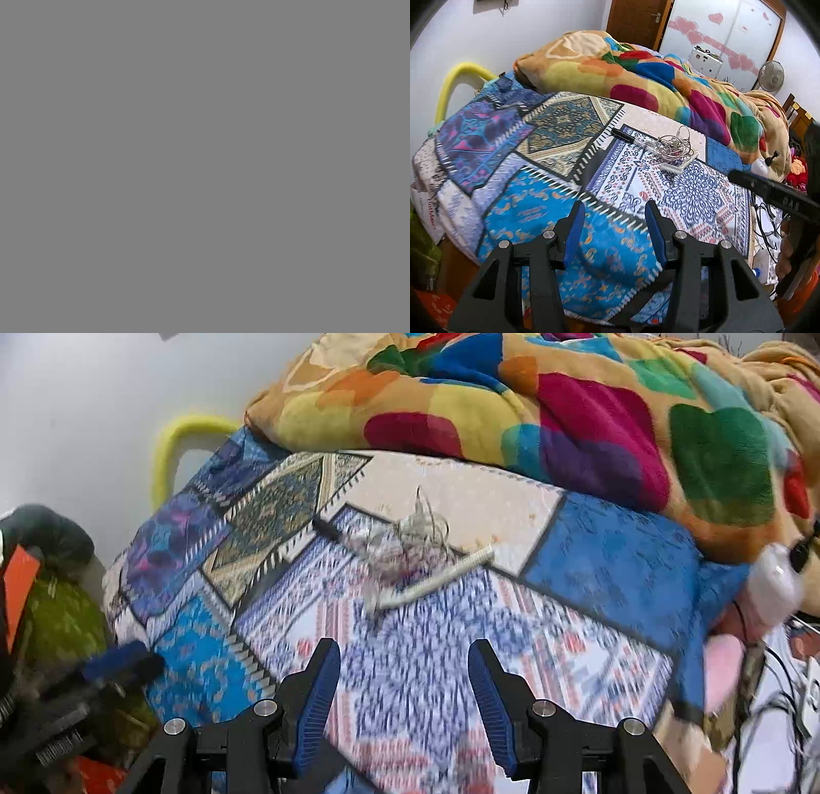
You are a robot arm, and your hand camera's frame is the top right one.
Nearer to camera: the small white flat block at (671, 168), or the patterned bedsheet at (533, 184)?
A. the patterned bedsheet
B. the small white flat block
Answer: A
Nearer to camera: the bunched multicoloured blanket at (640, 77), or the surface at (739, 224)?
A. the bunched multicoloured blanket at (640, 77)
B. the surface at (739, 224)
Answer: B
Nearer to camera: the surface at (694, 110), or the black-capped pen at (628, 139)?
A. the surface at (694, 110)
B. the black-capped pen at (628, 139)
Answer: B
